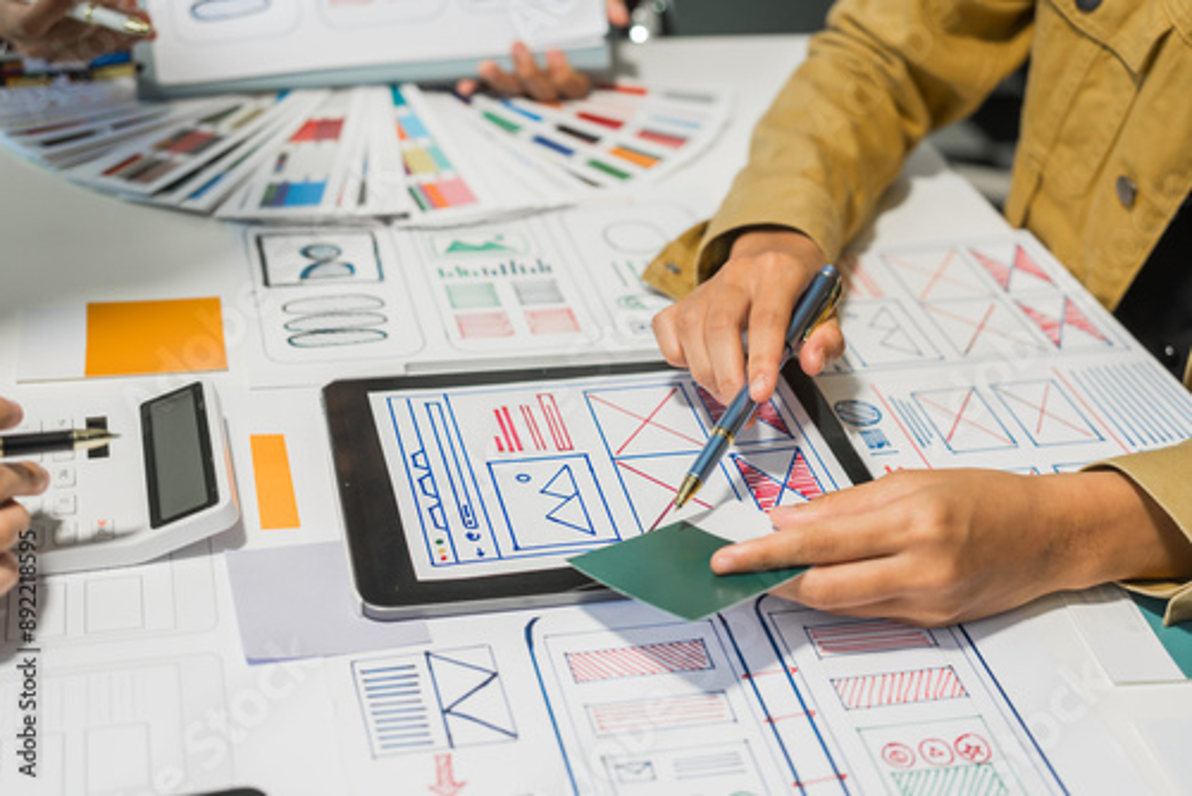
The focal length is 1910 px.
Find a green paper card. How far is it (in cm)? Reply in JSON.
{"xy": [675, 573], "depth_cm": 81.4}
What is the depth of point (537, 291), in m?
1.034
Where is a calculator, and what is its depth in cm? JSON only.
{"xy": [129, 475], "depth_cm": 85.9}
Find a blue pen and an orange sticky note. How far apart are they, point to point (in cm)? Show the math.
Blue pen: at (742, 401), depth ≈ 89.6 cm
Orange sticky note: at (153, 337), depth ≈ 96.2 cm
Difference in the image plane ≈ 29.4 cm
Depth difference = 96.2 - 89.6 = 6.6 cm
Distance = sqrt(difference in the image plane^2 + depth difference^2) = sqrt(29.4^2 + 6.6^2) = 30.1 cm
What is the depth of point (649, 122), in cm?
122.8
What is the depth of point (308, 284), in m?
1.018
